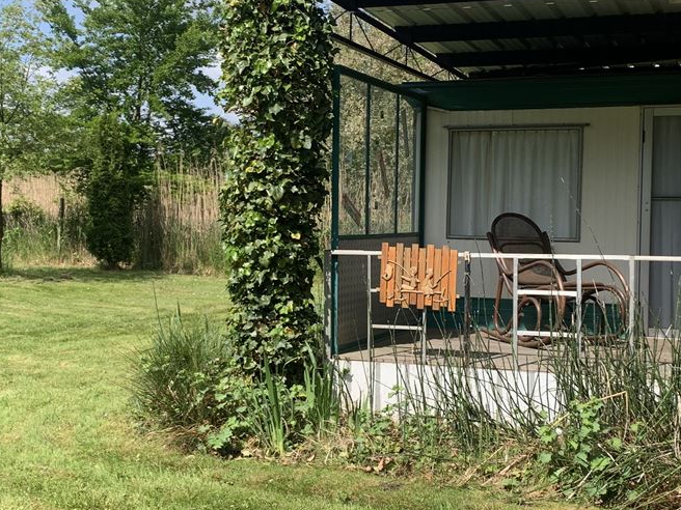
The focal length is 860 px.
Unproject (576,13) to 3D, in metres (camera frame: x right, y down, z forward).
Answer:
(1.92, -1.96, 6.95)

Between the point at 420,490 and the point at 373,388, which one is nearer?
the point at 420,490

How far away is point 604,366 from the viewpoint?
14.0 feet

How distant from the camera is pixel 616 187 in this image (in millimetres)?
7533

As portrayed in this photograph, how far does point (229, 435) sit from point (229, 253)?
42.9 inches

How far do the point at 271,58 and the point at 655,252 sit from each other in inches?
160

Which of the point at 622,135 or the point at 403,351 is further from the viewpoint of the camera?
the point at 622,135

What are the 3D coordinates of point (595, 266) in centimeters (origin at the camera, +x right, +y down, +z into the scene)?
(213, 10, 710)

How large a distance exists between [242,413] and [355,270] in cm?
152

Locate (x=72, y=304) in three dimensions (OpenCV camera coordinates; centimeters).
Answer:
(-367, 68, 1192)

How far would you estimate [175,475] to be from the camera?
461 cm

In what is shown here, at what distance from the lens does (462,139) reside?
319 inches

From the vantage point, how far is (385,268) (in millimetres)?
5559

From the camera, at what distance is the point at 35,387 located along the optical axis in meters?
6.82

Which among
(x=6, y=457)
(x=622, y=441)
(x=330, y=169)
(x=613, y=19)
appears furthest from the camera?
(x=613, y=19)

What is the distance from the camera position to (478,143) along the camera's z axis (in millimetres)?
8048

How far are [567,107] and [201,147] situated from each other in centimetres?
1553

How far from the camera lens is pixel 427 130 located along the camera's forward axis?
821cm

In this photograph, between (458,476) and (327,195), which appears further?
(327,195)

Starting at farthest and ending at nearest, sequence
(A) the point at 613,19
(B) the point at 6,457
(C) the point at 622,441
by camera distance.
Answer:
(A) the point at 613,19
(B) the point at 6,457
(C) the point at 622,441

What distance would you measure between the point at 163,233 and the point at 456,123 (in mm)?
9746

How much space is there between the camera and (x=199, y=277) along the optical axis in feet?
52.4

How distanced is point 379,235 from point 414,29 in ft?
6.18
